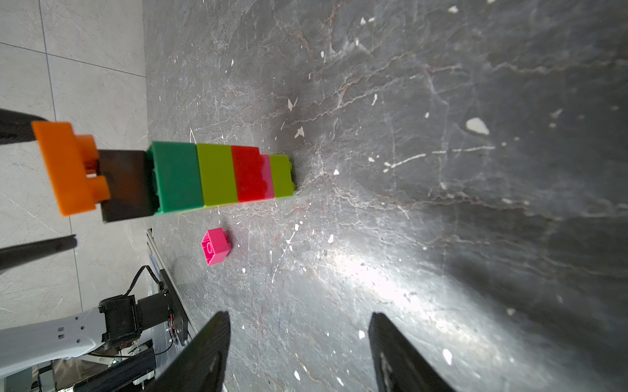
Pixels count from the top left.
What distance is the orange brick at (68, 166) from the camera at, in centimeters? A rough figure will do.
approx. 8 centimeters
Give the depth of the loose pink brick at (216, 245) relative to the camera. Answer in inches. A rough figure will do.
approx. 10 inches
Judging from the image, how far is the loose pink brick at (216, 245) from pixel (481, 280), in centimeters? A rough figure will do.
approx. 25 centimeters
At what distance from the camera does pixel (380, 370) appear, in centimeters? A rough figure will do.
approx. 8 centimeters
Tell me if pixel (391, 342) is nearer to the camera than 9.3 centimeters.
yes
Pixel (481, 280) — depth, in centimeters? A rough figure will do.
approx. 10 centimeters
